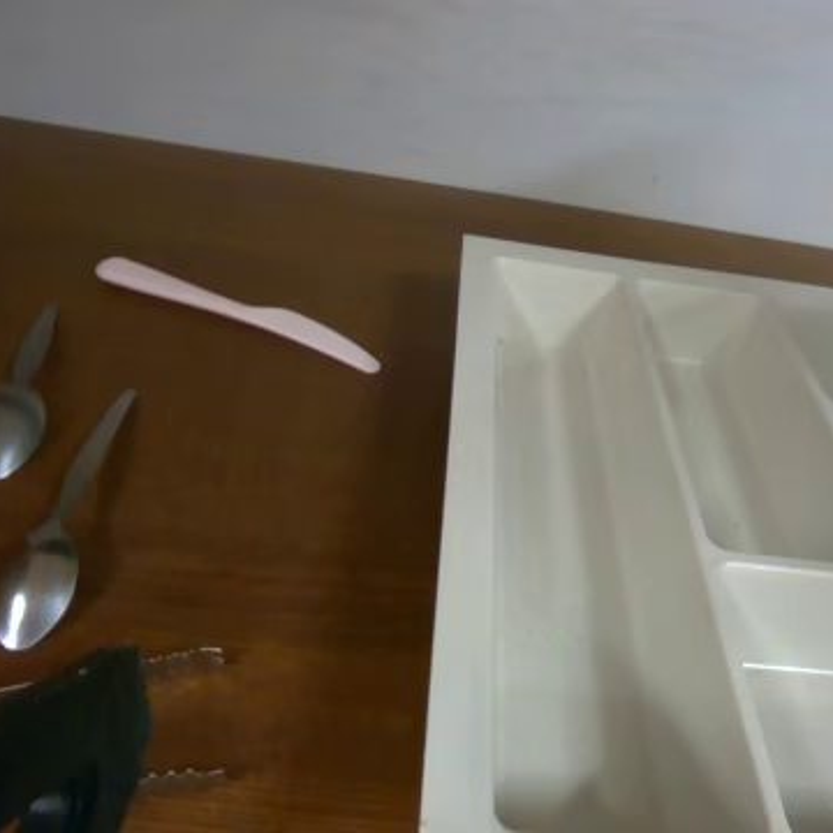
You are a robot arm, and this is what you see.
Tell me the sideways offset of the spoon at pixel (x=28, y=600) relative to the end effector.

left 0.160 m

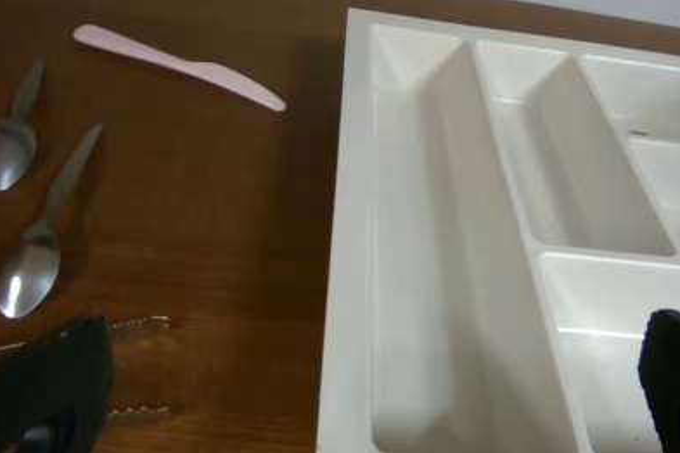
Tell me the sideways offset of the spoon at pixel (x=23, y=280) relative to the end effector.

left 0.160 m

